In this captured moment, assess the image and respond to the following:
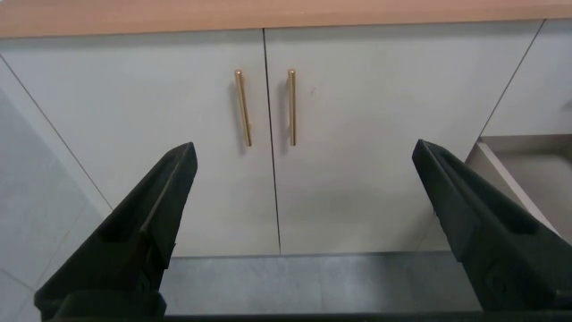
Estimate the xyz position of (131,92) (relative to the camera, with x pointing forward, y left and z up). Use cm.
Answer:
(45.9, 24.1, 11.2)

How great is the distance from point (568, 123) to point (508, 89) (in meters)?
0.181

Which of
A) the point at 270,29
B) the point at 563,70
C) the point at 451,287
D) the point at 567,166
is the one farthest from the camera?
the point at 451,287

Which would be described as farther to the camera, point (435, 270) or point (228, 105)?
point (435, 270)

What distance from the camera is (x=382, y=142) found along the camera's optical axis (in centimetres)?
56.2

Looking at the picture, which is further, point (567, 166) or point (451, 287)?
point (451, 287)

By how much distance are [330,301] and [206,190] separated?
20.57 inches

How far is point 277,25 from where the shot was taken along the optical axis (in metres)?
0.382

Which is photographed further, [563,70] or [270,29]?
[563,70]

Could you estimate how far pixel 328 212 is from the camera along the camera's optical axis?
71.7 cm

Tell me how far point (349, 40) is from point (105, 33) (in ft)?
1.096

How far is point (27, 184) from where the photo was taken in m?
0.490

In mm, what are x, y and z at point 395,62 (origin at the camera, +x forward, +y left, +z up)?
(444, -169, 155)

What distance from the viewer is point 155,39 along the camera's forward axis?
403mm

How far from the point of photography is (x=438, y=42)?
42.3 cm

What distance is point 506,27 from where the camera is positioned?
41.1 centimetres

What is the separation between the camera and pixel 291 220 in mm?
731

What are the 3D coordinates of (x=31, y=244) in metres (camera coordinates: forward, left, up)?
(0.499, 0.436, -0.140)

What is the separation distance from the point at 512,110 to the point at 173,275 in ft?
3.179

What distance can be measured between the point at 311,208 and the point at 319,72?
0.353 metres

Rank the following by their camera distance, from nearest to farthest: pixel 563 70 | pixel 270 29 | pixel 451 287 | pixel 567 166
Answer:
pixel 270 29
pixel 563 70
pixel 567 166
pixel 451 287

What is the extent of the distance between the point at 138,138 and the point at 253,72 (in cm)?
24.8

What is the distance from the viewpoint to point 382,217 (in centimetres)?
74.2
